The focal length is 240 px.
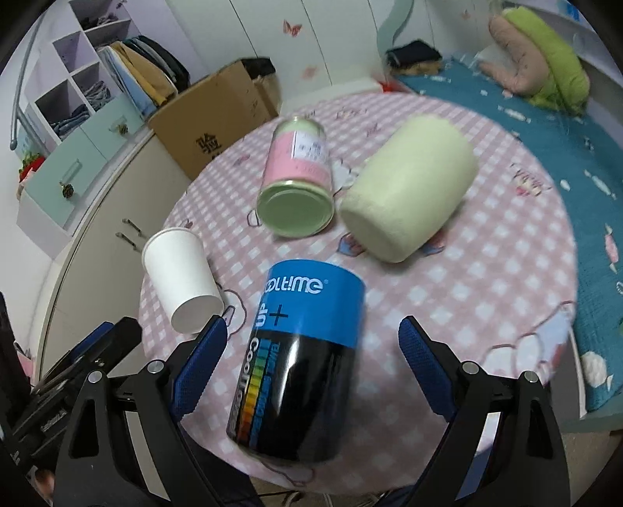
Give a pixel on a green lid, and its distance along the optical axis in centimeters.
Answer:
(298, 183), 18.0 centimeters

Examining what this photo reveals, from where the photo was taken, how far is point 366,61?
117.1 cm

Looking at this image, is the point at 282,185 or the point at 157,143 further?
the point at 157,143

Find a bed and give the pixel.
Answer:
[545, 117]

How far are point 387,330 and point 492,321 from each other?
7.9 cm

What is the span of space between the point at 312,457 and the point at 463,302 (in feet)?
0.453

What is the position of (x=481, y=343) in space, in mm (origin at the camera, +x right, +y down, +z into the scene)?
(114, 60, 123)

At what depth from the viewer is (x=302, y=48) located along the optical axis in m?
1.101

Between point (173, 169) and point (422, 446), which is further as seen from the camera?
point (173, 169)

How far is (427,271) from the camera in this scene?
167 millimetres

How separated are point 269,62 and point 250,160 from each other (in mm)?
1237

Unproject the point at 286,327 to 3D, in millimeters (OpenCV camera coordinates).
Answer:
(-12, 35, 112)

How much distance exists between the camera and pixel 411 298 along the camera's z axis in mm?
161

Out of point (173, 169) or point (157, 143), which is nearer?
point (157, 143)

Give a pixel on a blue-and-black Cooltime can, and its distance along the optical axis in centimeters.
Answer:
[300, 366], 10.2 centimeters

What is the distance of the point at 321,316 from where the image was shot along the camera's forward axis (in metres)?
0.115

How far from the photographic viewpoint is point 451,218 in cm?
18.3

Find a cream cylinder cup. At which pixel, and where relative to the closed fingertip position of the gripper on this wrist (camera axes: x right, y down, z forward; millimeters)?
[409,187], offset (59, -77, 6)

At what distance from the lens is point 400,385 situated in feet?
0.428

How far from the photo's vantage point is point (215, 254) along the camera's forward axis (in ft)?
0.854

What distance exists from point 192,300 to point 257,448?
0.407ft
